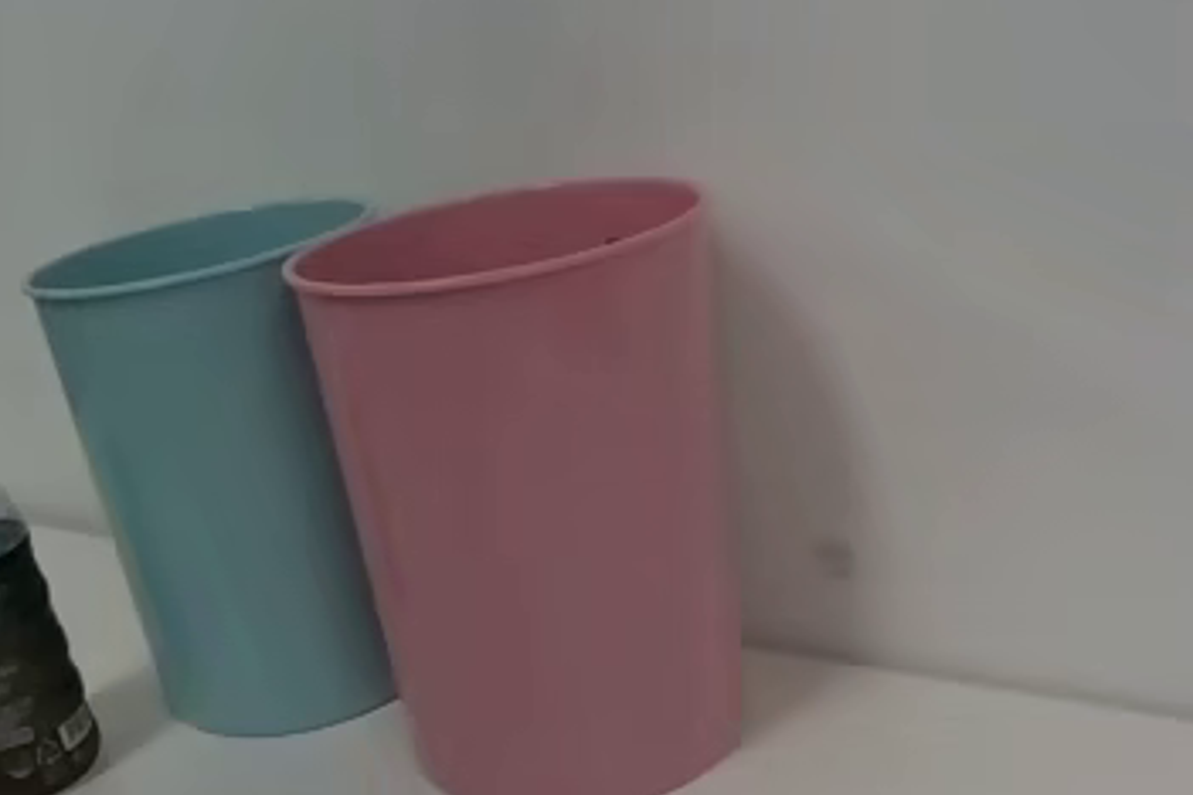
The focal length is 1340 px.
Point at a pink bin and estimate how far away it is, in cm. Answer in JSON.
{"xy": [528, 439], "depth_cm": 46.3}
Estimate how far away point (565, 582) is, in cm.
48.8
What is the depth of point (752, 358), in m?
0.57
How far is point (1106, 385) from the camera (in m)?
0.49
